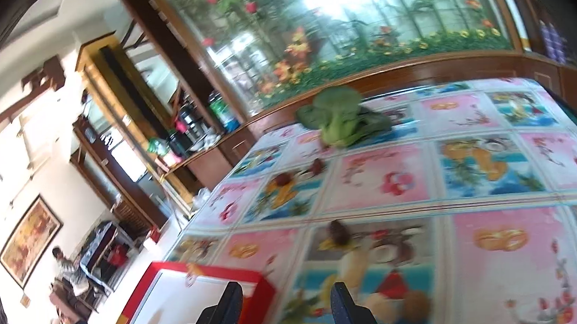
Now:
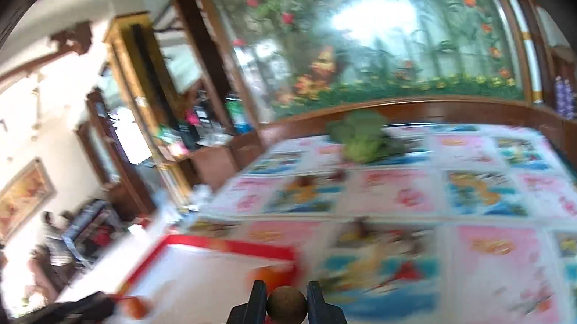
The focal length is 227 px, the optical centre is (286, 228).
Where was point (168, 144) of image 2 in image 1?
[162, 156]
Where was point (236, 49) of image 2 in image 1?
[208, 49]
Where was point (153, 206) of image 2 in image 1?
[162, 217]
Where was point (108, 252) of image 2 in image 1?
[126, 271]
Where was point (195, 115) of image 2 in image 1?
[183, 122]
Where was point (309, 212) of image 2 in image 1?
[286, 217]
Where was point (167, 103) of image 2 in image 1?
[153, 116]
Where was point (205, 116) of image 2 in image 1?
[191, 121]
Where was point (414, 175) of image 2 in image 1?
[401, 153]
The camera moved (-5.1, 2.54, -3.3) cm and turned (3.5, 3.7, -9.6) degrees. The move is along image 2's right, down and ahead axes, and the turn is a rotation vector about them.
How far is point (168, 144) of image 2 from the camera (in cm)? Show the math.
Same point in image 1: (162, 156)
Lens distortion: too large to triangulate
Estimated depth: about 173.4 cm
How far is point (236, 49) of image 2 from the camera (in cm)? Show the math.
Same point in image 1: (208, 49)
Lens distortion: too large to triangulate
Estimated depth: about 113.3 cm
